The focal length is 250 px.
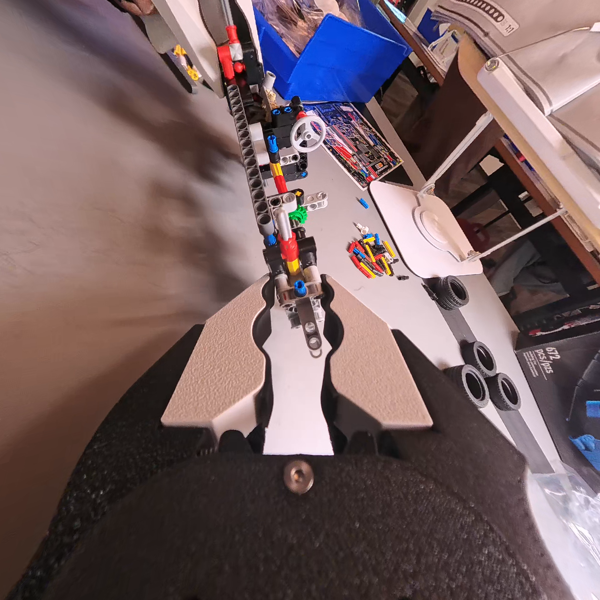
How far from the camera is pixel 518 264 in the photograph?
161.5cm

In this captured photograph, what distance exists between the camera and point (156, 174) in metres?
0.206

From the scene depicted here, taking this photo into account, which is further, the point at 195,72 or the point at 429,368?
the point at 195,72

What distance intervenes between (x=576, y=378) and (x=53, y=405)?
50.6cm

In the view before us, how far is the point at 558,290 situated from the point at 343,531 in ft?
7.002

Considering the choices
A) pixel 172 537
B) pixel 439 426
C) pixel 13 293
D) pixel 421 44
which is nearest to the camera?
pixel 172 537

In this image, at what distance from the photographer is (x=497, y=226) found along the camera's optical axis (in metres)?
2.169

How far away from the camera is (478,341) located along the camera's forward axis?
0.314m

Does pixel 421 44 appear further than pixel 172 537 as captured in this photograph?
Yes

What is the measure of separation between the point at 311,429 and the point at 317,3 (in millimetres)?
590

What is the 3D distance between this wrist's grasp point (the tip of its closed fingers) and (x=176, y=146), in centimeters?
18.4

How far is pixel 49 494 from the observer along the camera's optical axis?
0.110 m

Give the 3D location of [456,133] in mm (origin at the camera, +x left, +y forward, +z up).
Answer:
(-776, 1246, 824)

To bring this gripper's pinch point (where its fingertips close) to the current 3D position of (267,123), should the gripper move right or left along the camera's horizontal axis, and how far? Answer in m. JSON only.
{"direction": "left", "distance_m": 0.021}

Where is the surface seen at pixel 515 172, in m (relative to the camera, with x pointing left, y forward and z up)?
(-0.998, 1.164, 0.587)

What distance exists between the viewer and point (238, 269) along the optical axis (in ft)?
0.675

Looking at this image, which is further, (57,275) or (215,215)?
(215,215)

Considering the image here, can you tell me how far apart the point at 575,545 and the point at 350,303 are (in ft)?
1.059

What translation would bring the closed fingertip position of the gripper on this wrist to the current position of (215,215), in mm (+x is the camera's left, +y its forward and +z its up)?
(73, 65, 58)

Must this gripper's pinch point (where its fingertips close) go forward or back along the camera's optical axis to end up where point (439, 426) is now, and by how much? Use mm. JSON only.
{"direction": "back", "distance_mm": 90}

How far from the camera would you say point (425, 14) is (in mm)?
1654

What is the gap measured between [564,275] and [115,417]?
171.5cm

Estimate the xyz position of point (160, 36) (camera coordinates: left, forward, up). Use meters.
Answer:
(0.104, 0.188, 0.197)

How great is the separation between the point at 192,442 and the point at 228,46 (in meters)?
0.231

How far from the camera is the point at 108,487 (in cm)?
5.1

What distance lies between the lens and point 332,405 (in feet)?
0.241

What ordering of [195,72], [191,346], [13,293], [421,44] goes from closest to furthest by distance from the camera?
1. [191,346]
2. [13,293]
3. [195,72]
4. [421,44]
